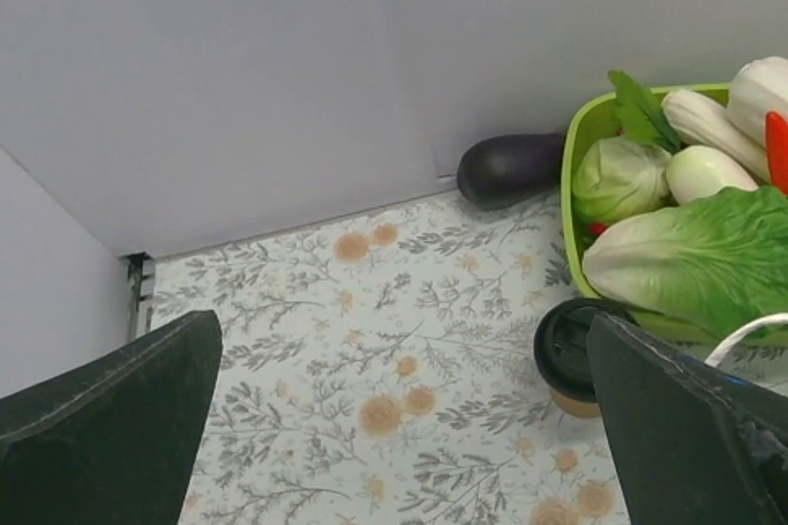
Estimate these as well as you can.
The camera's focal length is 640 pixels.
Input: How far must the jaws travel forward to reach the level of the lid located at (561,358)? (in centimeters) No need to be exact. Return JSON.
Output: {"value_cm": 17}
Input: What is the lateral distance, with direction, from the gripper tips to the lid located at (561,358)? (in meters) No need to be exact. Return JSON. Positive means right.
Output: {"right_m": 0.12}
